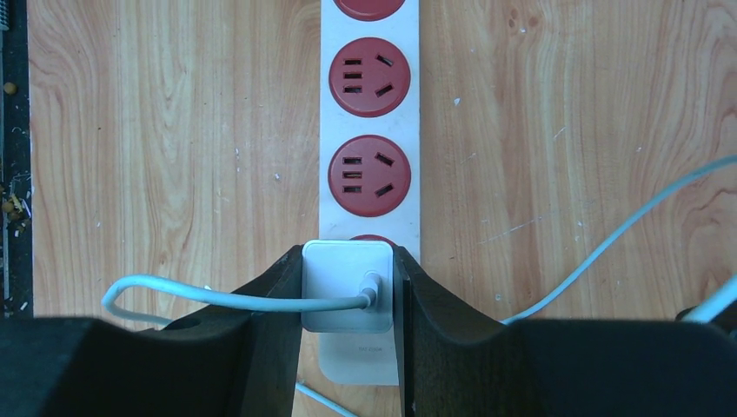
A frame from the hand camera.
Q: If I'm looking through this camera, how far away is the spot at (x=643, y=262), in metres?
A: It's 0.189 m away.
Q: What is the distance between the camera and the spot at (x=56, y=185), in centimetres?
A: 20.5 cm from the camera.
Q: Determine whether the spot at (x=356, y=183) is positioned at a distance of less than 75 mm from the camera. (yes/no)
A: No
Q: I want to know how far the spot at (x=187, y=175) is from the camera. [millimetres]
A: The camera is 202 mm from the spot at (x=187, y=175).
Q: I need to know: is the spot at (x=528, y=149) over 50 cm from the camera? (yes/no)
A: No
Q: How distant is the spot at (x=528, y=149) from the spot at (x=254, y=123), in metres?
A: Looks like 0.146 m.
